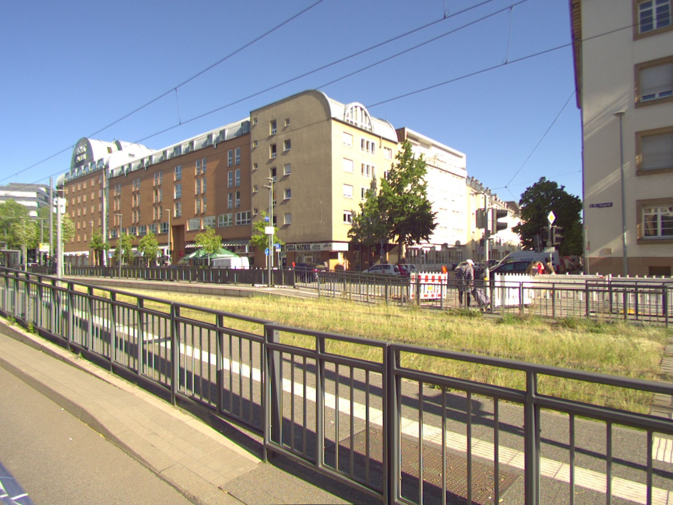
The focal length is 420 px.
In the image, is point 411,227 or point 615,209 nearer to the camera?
point 615,209

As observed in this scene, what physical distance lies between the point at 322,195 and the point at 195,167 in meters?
26.2

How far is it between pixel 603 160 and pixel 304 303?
1698 centimetres

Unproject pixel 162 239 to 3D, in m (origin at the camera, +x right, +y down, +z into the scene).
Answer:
(-27.97, -2.03, 66.19)

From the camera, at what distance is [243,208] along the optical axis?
52987 mm

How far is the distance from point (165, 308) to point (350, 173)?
3462 cm

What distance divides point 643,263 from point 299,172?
3290 cm

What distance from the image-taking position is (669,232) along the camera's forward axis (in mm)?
19872

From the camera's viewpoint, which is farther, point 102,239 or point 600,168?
point 102,239

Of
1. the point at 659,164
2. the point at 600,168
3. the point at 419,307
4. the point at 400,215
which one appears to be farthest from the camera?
the point at 400,215

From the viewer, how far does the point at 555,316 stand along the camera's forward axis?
11372 mm

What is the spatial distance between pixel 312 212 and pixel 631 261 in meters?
29.5

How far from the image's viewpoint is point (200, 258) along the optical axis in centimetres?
5066

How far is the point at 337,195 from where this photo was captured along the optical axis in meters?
43.7

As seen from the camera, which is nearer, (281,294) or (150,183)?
(281,294)

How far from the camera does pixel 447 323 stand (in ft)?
33.0

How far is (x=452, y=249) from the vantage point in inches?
2694

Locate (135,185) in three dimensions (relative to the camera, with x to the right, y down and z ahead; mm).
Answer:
(-35444, -11510, 72395)

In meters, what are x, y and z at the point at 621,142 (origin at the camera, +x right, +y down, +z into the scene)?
(13.61, -5.12, 20.67)

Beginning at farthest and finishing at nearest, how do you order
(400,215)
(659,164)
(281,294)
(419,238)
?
(419,238) > (400,215) > (659,164) > (281,294)

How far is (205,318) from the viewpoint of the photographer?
1088 cm

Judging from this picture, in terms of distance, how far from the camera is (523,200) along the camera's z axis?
55.3 m

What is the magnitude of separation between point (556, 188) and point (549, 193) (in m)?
1.09
